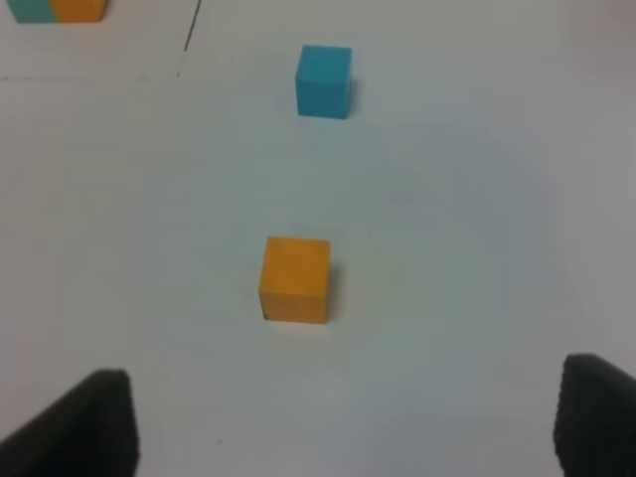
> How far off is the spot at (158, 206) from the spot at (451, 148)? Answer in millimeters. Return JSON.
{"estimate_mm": 222}
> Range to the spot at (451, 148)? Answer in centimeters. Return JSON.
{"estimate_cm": 46.2}
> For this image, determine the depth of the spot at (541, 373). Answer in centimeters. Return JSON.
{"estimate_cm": 35.6}
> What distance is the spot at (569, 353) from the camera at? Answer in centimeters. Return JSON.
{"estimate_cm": 36.3}
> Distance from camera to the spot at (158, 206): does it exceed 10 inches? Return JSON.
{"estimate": true}
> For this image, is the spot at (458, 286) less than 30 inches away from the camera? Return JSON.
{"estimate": true}
